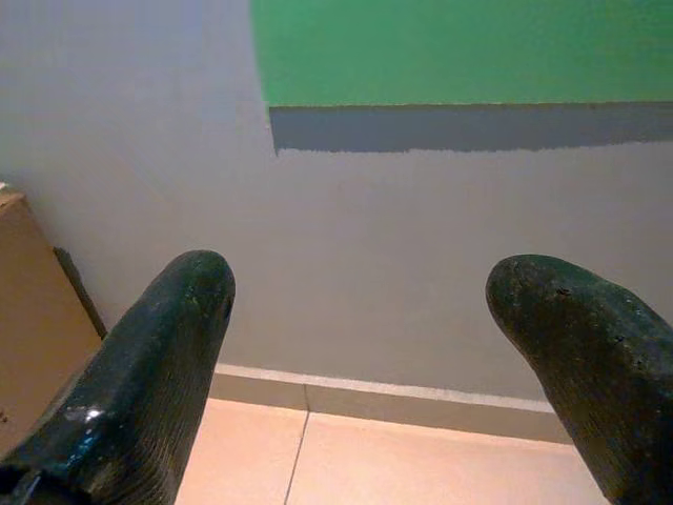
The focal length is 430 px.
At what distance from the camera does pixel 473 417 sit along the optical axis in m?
0.771

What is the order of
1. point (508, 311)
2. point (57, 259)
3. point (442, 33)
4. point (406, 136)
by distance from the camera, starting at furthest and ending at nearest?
point (57, 259) → point (406, 136) → point (442, 33) → point (508, 311)

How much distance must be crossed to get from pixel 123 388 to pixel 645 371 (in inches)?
2.90

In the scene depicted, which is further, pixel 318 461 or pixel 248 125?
pixel 318 461

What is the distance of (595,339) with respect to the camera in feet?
0.229

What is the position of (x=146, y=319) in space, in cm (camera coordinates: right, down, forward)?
(-3.1, 1.2, 6.9)

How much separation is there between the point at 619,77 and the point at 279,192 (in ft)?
1.252

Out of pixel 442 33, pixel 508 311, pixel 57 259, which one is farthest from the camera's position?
pixel 57 259

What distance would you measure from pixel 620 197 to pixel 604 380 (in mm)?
495

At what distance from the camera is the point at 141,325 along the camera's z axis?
6.8 centimetres

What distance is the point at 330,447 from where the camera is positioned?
789mm

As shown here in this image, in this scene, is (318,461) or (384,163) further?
(318,461)

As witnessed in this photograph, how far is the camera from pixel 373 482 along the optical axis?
0.739 metres

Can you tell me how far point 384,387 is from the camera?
2.580 ft

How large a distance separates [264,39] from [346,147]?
0.144m

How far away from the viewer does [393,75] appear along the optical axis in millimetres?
422

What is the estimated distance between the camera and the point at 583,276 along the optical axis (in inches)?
3.08

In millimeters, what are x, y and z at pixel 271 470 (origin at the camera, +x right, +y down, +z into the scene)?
(-115, 400, 768)

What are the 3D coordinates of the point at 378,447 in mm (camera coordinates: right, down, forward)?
(77, 365, 782)

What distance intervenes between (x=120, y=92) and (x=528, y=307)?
56.1 centimetres

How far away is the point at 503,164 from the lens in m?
0.474

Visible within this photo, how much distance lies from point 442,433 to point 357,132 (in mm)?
595

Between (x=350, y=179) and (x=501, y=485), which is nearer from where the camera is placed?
(x=350, y=179)
